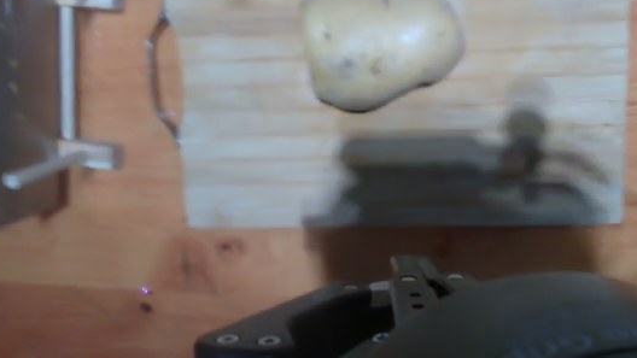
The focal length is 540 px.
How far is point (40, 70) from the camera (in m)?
0.41
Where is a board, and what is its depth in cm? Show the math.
Pixel: (492, 151)
Edge pixels: (183, 75), (626, 75)
Span in pixels = 626 − 183 = 443 px
Real span ≈ 32.4 cm
Depth = focal length × real span / span in pixels = 540 × 32.4 / 443 = 39.5 cm
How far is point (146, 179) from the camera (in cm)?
44.8
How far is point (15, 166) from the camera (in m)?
0.39
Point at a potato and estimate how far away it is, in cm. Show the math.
Pixel: (381, 28)
Edge pixels: (311, 65), (449, 5)
Span in pixels = √((449 − 311)² + (65 − 5)²) = 150 px
Real span ≈ 9.6 cm
Depth = focal length × real span / span in pixels = 540 × 9.6 / 150 = 34.6 cm
